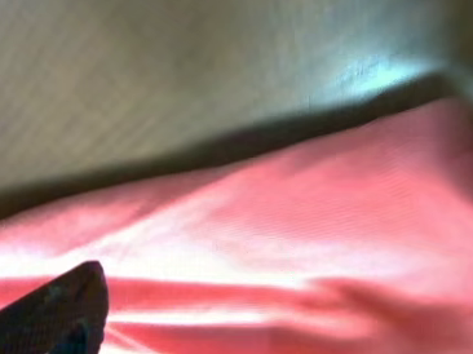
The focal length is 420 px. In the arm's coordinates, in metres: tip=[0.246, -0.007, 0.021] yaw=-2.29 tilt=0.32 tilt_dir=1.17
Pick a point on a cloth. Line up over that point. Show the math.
Cloth: at (292, 259)
Where the gripper would land: (324, 208)
Gap right in the picture ≈ -0.009 m
Gap up in the picture ≈ -0.024 m
Picture right, in the arm's axes = (cos(yaw), sin(yaw)) = (cos(-2.29), sin(-2.29)) = (-0.659, -0.752)
Picture up, in the arm's axes = (-sin(yaw), cos(yaw)) = (0.752, -0.659)
Move = gap right * picture right + gap up * picture up = -0.009 * (-0.659, -0.752) + (-0.024) * (0.752, -0.659) = (-0.012, 0.023) m
New position = tip + move = (0.246, -0.007) + (-0.012, 0.023) = (0.234, 0.016) m
Length of the move = sqrt((-0.012)^2 + 0.023^2) = 0.026 m
Lined up to begin with (within 0.02 m)? 0.026 >= 0.02, so no
